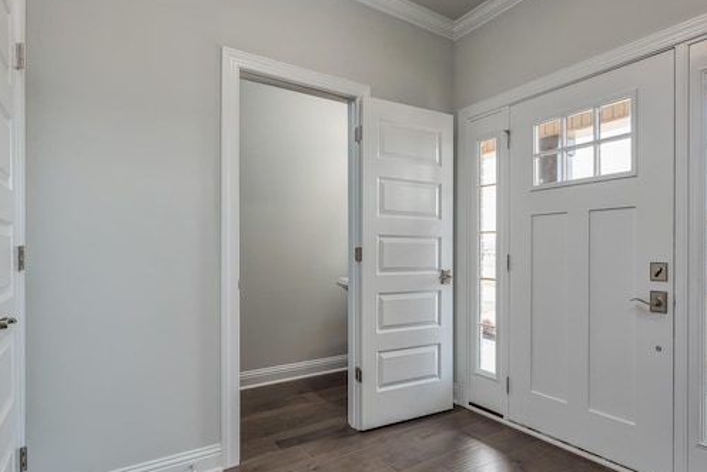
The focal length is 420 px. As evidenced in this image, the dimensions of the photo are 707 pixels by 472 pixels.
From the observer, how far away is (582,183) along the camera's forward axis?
2.28 meters

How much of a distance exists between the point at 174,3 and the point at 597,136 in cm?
231

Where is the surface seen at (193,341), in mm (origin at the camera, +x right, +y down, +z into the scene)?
(-819, 550, 2200)

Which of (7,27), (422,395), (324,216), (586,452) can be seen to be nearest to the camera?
(7,27)

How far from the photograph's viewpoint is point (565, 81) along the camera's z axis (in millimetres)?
2398

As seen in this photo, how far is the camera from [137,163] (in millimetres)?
2116

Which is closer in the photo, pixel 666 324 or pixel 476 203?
pixel 666 324

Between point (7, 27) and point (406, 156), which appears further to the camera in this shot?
point (406, 156)

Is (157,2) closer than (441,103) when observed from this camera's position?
Yes

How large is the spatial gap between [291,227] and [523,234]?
7.05ft

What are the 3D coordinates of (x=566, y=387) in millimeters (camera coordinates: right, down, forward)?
(1249, 884, 2308)

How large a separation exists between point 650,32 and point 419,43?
1.50 meters

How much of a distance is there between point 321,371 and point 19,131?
2946 mm

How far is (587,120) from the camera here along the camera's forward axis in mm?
2297

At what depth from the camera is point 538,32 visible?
2.62 metres

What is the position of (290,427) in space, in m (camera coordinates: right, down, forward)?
(-0.41, 1.26, 2.72)

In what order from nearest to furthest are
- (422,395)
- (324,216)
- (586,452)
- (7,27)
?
(7,27) < (586,452) < (422,395) < (324,216)

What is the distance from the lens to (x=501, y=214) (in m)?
2.75

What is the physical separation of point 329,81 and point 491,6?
127cm

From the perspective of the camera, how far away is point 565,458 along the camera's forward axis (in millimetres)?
2168

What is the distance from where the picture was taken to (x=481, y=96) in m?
2.98

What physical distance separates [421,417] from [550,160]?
1895 millimetres

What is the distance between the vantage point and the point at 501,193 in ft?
9.06
